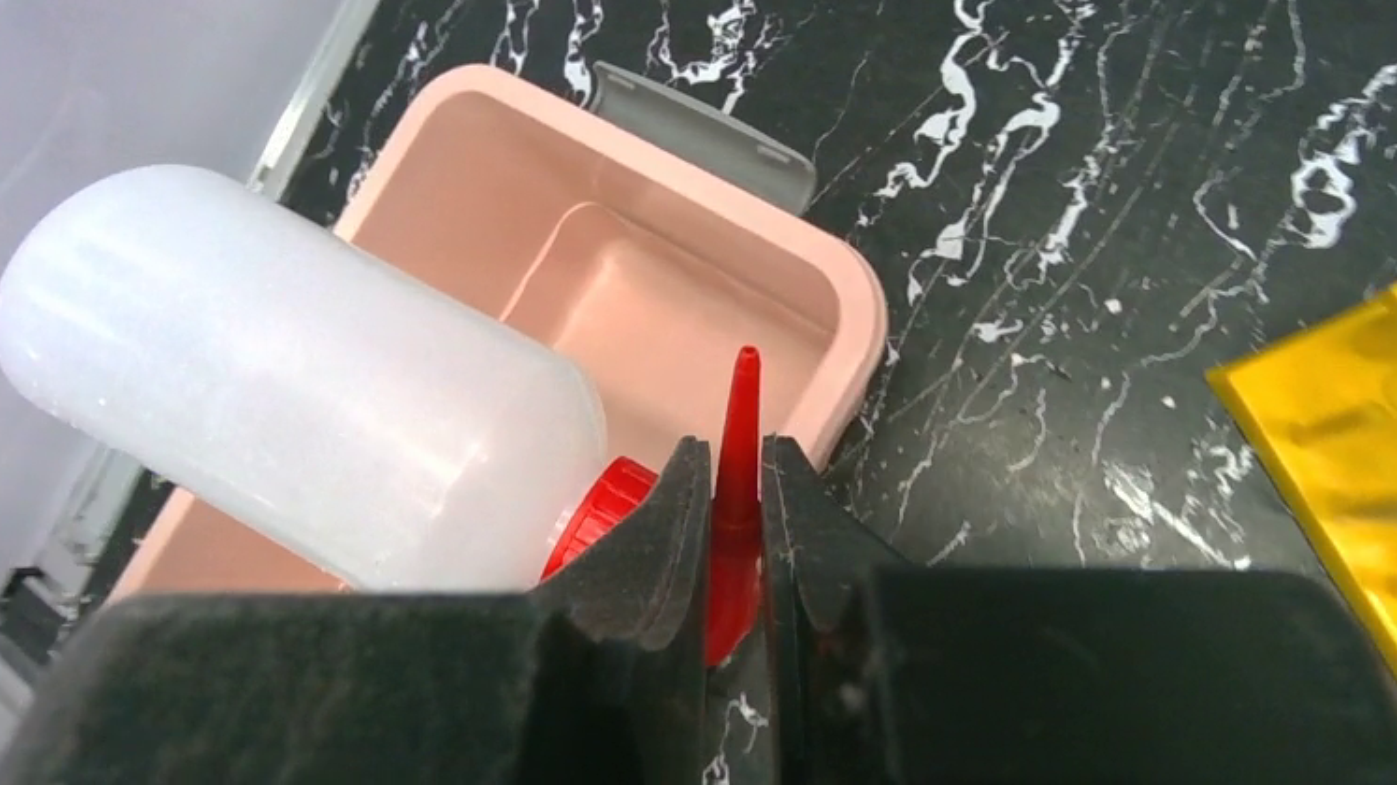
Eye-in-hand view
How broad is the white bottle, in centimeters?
5.2 cm
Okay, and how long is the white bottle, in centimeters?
10.6 cm
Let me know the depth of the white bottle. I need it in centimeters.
13.6 cm
